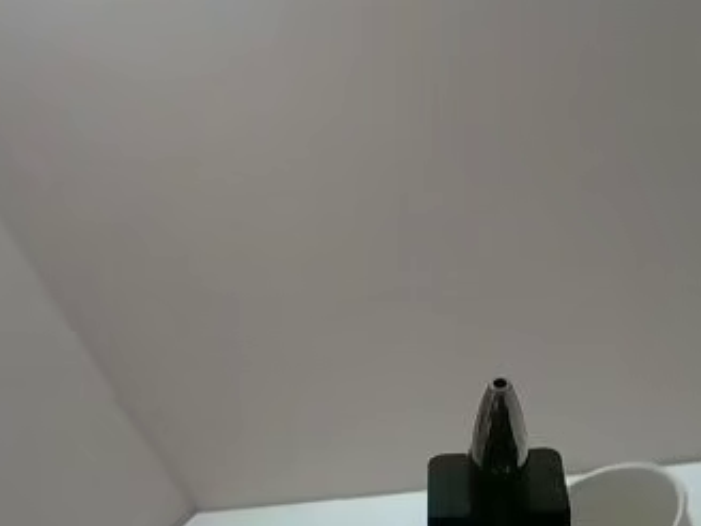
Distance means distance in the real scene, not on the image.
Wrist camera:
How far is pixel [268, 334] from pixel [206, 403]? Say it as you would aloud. One hundred fifty-one millimetres
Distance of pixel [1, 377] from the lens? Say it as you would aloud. Eight hundred fifty-two millimetres
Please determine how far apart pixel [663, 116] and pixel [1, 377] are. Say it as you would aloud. Six hundred sixty-nine millimetres
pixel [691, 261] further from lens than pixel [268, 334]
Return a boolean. False
